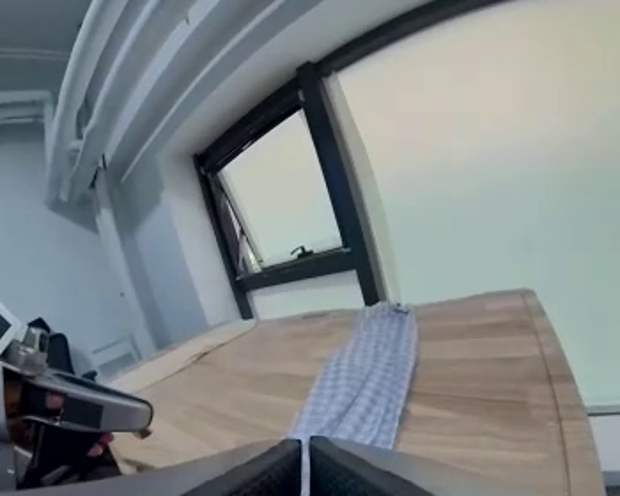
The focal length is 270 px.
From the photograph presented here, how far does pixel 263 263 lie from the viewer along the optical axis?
70.09 inches

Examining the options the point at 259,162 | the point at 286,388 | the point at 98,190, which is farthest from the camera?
the point at 98,190

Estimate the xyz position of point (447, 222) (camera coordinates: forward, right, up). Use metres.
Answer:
(1.025, 0.546, 0.117)

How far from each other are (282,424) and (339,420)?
98mm

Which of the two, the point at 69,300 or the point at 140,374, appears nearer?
the point at 140,374

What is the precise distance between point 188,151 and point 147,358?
1.256 m

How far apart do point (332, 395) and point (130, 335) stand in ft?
7.367

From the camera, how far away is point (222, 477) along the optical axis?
0.057 meters

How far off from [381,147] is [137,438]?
1.266 m

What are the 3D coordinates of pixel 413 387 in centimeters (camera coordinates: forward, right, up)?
(35.5, 16.1, -20.6)

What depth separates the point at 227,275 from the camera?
66.64 inches

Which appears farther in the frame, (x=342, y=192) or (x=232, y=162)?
(x=232, y=162)

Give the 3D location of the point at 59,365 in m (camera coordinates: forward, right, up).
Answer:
(1.332, -1.778, -0.733)

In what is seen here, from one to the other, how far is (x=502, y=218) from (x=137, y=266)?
2.306m

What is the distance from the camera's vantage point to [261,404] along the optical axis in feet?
1.375

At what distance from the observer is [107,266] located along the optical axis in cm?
193.2

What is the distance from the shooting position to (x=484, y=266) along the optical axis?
95.7 centimetres

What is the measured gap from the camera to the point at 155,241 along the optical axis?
1.704 meters

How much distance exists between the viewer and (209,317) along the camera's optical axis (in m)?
1.518

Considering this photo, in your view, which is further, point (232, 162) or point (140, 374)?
point (232, 162)

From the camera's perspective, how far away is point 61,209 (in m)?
1.760

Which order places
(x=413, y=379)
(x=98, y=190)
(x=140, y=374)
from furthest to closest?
(x=98, y=190) → (x=140, y=374) → (x=413, y=379)

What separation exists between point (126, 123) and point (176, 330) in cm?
142.5
